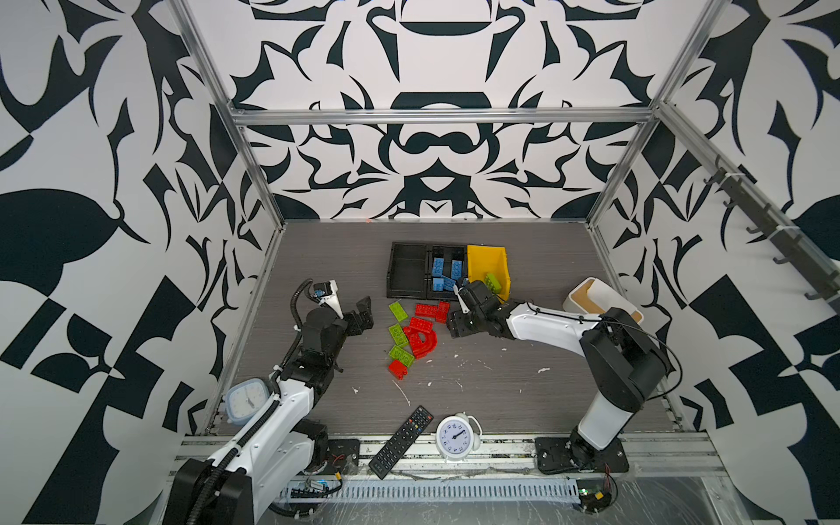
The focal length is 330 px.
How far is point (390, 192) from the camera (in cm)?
118.5
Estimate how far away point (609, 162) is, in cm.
110.5
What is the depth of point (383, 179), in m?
1.152
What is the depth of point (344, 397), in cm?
84.5
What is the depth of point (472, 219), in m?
1.287
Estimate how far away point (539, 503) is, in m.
0.707
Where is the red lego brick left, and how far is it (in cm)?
(425, 310), 98.1 cm
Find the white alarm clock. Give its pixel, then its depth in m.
(457, 436), 0.757 m
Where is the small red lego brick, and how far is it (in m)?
(397, 369), 0.878 m
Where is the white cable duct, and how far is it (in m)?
(564, 487), 0.723 m
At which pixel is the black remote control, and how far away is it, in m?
(404, 440), 0.766 m
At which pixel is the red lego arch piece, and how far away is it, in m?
(422, 338), 0.941 m
